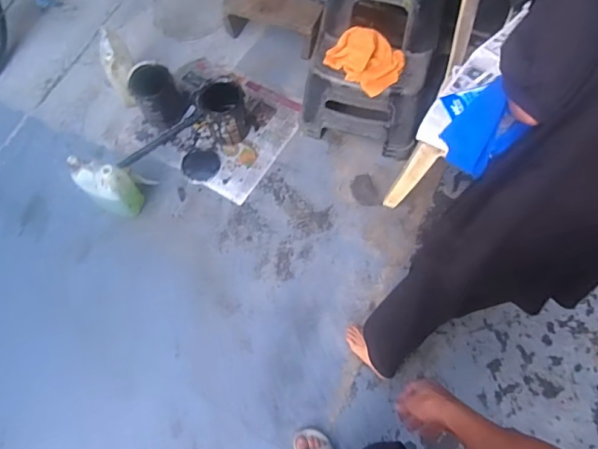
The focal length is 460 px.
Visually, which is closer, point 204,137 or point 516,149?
point 516,149

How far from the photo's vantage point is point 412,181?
5.096 ft

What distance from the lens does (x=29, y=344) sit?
1.567 m

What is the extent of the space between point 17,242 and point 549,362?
1956mm

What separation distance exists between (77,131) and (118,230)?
56.5 cm

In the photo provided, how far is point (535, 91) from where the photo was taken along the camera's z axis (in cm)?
64.9

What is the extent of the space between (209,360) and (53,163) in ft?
3.521

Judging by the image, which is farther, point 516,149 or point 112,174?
point 112,174

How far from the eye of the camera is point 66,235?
171.4 cm

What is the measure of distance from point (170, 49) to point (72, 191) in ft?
2.710

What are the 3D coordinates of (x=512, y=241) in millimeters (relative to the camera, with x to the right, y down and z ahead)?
(366, 30, 819)

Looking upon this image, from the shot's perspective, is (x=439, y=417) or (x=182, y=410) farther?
(x=182, y=410)

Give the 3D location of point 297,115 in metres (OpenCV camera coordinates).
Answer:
(-0.010, -0.462, 1.942)

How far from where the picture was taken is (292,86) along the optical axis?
2022 mm

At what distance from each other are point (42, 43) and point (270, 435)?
204.5 cm

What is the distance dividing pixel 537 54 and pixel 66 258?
1624 mm

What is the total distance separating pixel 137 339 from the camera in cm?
156.2

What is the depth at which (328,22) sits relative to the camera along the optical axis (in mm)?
1603

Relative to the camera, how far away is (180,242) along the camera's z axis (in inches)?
67.18

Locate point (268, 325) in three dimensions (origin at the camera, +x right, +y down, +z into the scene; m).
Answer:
(-0.104, 0.344, 1.552)

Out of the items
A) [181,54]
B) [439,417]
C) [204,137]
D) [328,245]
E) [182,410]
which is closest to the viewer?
[439,417]

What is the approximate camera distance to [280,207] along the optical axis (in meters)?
1.776

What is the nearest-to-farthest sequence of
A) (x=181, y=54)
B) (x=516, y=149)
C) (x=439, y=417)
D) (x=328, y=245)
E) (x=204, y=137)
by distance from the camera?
(x=439, y=417) < (x=516, y=149) < (x=328, y=245) < (x=204, y=137) < (x=181, y=54)
